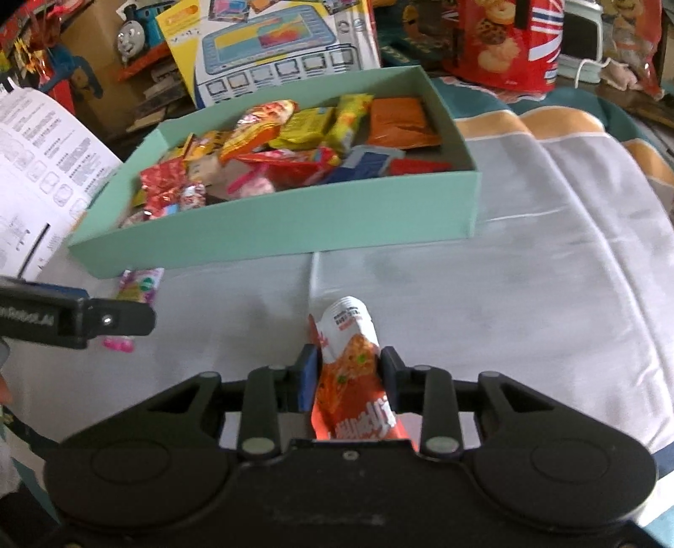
[request] Tell me whether the spot at (328, 356) is closer to the camera than the spot at (255, 145).
[reply] yes
[request] Relative to the spot at (143, 500), how far back does the spot at (431, 363) sit? In millimeters, please. Roughly is fine. Number only.
[reply] 134
[request] Along the viewing direction, how far away is the spot at (397, 433)? In millimeters, please. Roughly is fine. Number only.
[reply] 111
[request] Is the spot at (390, 248) less than 100 millimetres from the camera?
[reply] no
[request] camera to the spot at (505, 63) distance pls
In millimeters, please. Roughly is fine. Number only.
[reply] 311
